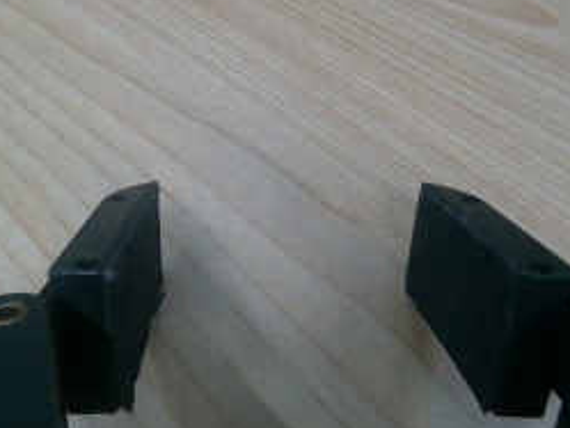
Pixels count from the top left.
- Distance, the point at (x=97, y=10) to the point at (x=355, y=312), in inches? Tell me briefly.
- From the point at (x=97, y=10) to the point at (x=355, y=312) it is 4.6 in.
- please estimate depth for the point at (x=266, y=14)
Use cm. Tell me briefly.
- Along the camera's viewing axis, the point at (x=266, y=14) is 14.8 cm out.
